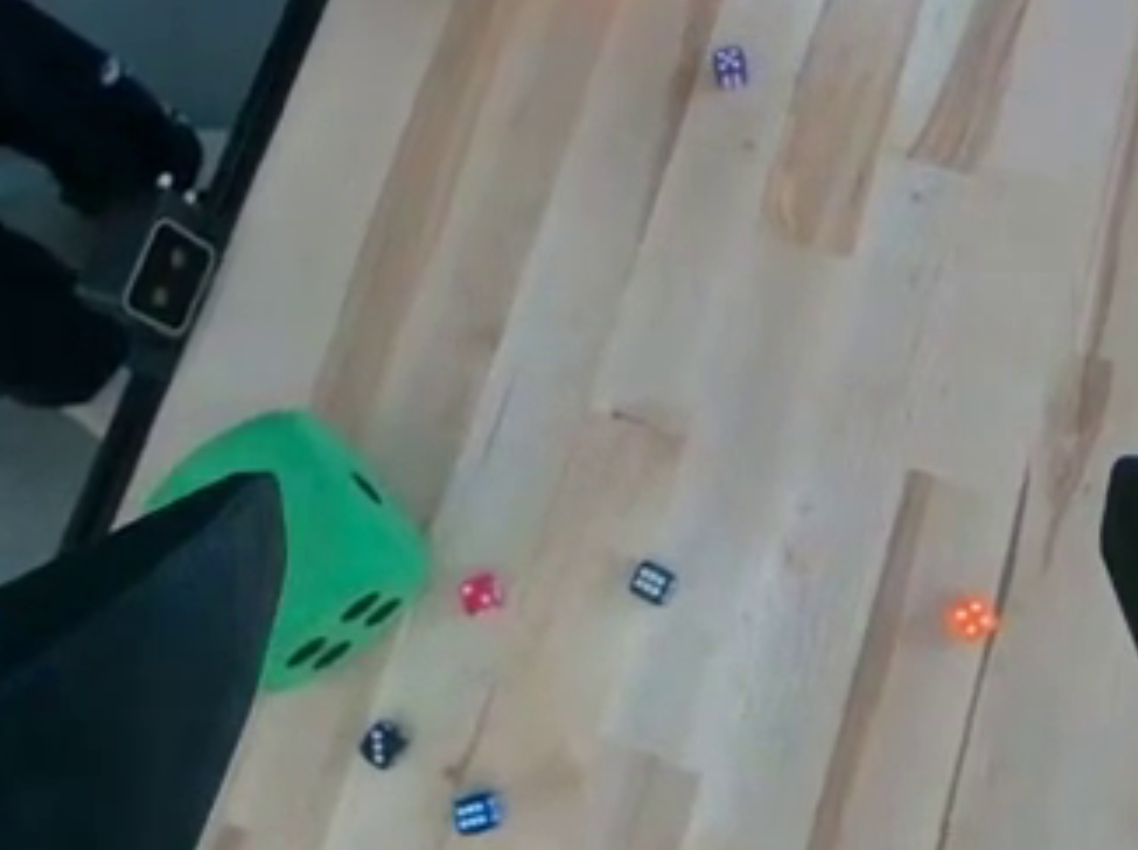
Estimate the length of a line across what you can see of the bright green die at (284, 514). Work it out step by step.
Physical size ≈ 10.0 cm
Edge pixels: (235, 431), (362, 645)
Size in the image = √((362 − 235)² + (645 − 431)²) = 249 px
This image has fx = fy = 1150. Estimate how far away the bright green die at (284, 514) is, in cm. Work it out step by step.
Distance from the camera = focal length × physical size ÷ size in the image = 1150 × 10.0 ÷ 249 = 46.2 cm
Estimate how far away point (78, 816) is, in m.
0.073
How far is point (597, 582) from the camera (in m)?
0.458
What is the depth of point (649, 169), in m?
0.503
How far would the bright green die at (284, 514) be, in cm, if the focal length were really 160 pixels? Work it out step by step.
Distance from the camera = focal length × physical size ÷ size in the image = 160 × 10.0 ÷ 249 = 6.4 cm
